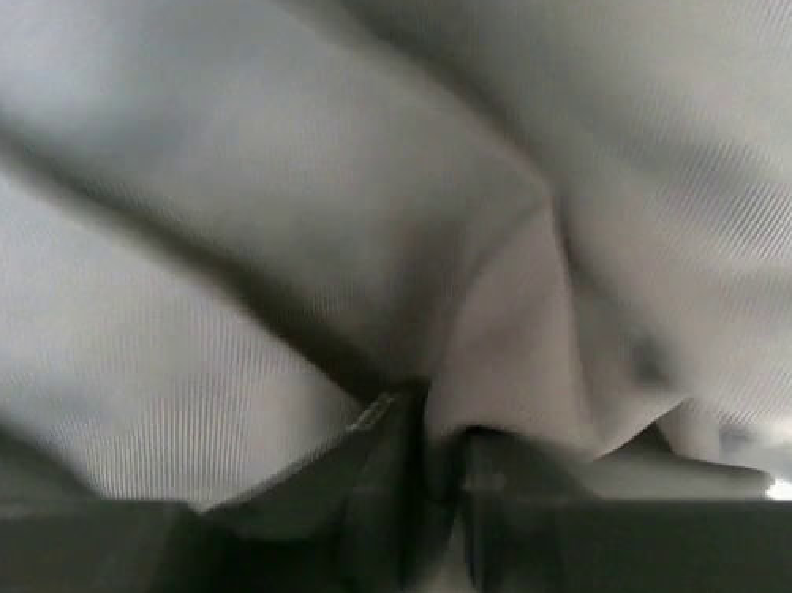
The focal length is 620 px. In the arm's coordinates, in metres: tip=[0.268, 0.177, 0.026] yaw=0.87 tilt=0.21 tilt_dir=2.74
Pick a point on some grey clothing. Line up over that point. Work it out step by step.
Grey clothing: at (435, 149)
Spot straight below the gripper: (440, 400)
Offset right in the picture ≈ 0.000 m
Offset up in the picture ≈ 0.060 m
Picture right, in the arm's axes = (cos(yaw), sin(yaw)) = (cos(0.87), sin(0.87)) = (0.645, 0.764)
Picture up, in the arm's axes = (-sin(yaw), cos(yaw)) = (-0.764, 0.645)
Move = offset right × picture right + offset up × picture up = 0.000 × (0.645, 0.764) + 0.060 × (-0.764, 0.645) = (-0.046, 0.039) m
New position = tip + move = (0.268, 0.177) + (-0.046, 0.039) = (0.222, 0.216) m
Length of the move = √((-0.046)² + 0.039²) = 0.060 m
Lined up before moving (within 0.02 m)? 0.060 ≥ 0.02, so no
